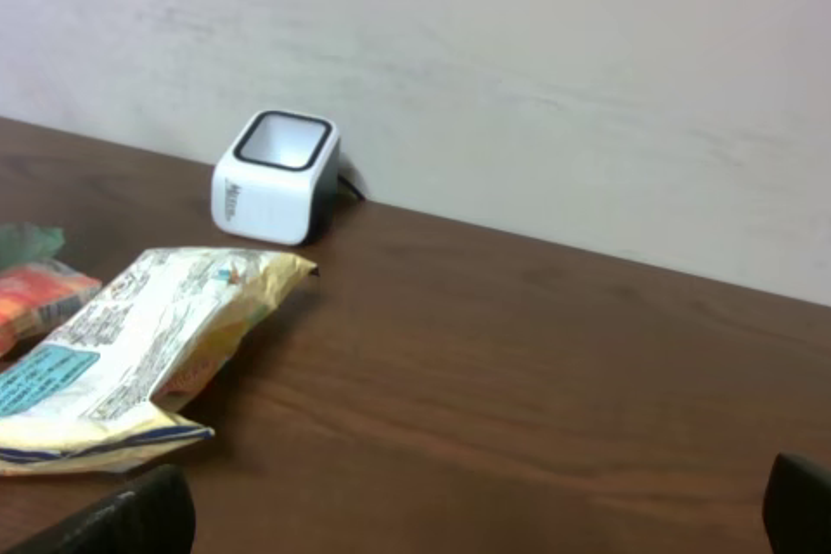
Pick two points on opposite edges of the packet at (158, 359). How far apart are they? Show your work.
Real size: about 19.1 cm
Endpoints: (16, 473), (289, 255)
Size in pixels = sqrt((289 - 16)^2 + (473 - 255)^2) = 349 px
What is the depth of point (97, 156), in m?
0.602
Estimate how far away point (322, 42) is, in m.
0.554
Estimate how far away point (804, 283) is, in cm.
59.8
